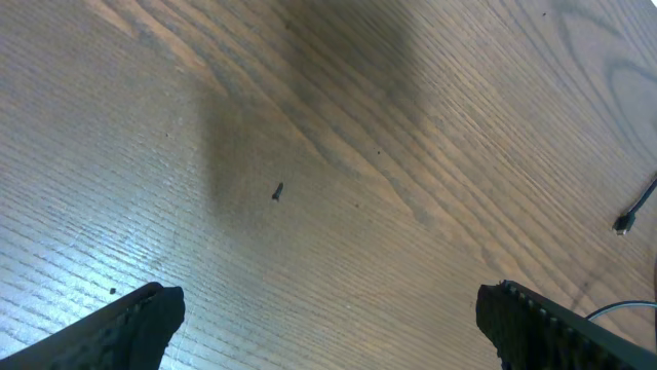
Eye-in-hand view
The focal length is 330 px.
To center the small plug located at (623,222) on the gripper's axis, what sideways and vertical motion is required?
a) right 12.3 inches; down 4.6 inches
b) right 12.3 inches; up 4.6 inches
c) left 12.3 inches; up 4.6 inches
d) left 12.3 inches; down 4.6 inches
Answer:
a) right 12.3 inches; down 4.6 inches
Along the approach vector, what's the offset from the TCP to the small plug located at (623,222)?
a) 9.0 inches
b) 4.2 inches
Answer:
a) 9.0 inches
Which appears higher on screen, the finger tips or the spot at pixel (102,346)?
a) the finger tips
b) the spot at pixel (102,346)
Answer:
a) the finger tips
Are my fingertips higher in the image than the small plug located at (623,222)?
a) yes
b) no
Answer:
b) no
